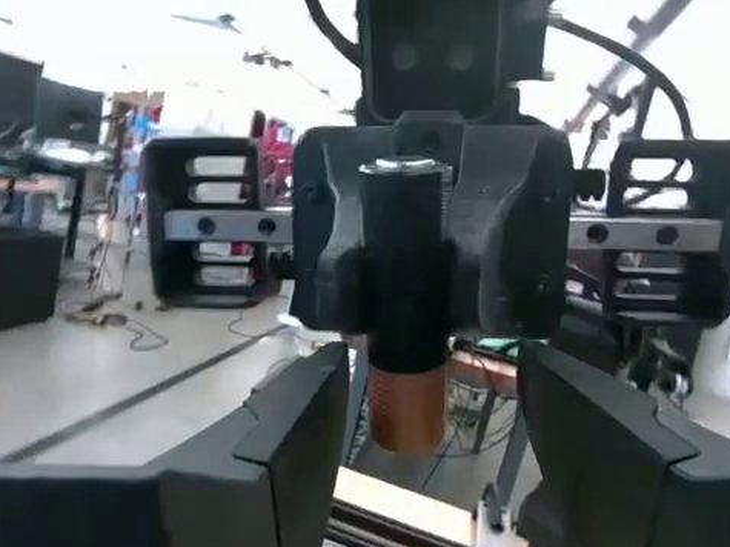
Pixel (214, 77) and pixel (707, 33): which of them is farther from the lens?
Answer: It's pixel (214, 77).
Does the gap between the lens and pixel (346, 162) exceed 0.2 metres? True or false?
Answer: false
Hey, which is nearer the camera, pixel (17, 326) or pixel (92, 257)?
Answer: Looks like pixel (17, 326).
